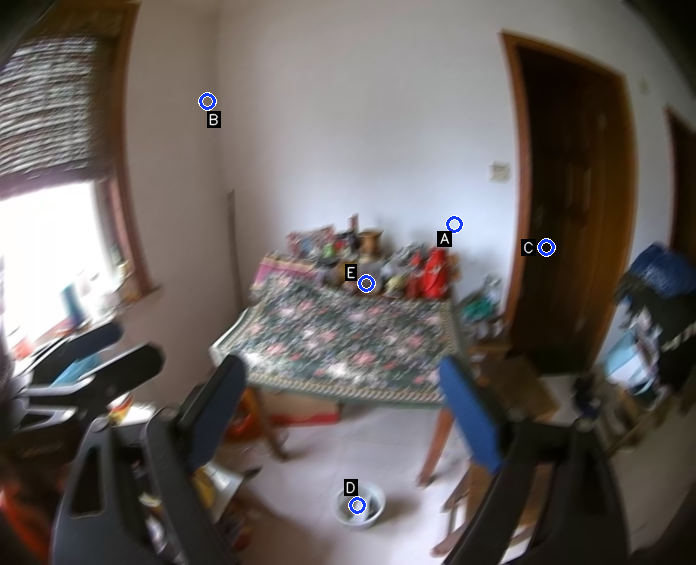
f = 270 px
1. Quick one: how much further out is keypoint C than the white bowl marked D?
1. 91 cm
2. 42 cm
1
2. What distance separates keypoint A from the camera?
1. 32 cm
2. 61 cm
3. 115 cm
3
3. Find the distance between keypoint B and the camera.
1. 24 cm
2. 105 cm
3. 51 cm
2
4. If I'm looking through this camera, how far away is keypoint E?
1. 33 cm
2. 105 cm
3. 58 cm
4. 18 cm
2
